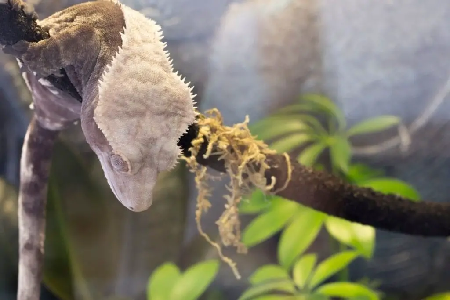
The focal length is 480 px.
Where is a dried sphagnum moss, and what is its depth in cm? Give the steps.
Pixel: (237, 170)
Opposite edges: (216, 109), (238, 278)
Size in the image = sqrt((238 - 216)^2 + (278 - 109)^2) = 170 px
Actual size ≈ 4.6 cm
Distance = focal length * actual size / size in the image = 480 * 4.6 / 170 = 13.0 cm
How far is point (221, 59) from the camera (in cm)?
18.3
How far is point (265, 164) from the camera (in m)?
0.13
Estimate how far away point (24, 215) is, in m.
0.15
